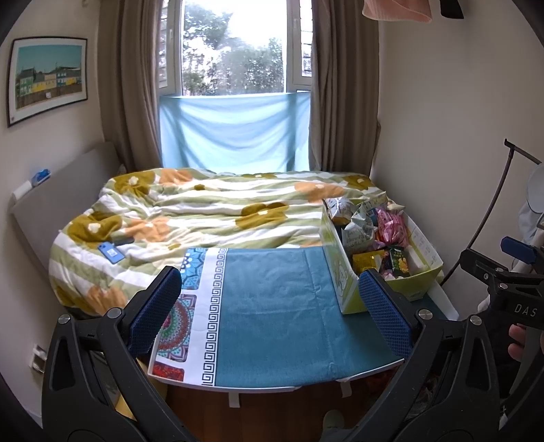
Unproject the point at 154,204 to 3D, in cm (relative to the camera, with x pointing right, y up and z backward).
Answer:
(-73.8, 9.8, -117.8)

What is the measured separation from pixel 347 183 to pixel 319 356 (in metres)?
1.274

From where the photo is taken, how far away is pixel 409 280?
383 mm

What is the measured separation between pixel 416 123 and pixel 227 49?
4.910ft

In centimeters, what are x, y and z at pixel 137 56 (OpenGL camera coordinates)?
(-99.0, 118.3, -95.0)

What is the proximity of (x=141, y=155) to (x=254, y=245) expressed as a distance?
1182 mm

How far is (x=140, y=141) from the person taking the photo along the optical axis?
1.293 meters

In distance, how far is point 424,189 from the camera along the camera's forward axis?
3.285ft

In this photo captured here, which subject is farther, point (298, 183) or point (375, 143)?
point (375, 143)

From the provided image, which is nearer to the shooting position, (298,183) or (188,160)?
(298,183)

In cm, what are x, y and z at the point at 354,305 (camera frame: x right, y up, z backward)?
(18.1, -18.8, -41.8)

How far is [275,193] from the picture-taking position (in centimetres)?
126.4

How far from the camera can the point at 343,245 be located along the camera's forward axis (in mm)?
453

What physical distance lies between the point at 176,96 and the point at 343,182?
58.08 inches

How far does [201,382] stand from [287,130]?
5.444 ft

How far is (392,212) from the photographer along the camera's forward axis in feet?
1.832

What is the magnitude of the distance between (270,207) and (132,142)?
118.7 centimetres

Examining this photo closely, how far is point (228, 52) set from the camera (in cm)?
126.4

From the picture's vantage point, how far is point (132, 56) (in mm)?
960

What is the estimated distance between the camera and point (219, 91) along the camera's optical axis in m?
1.417
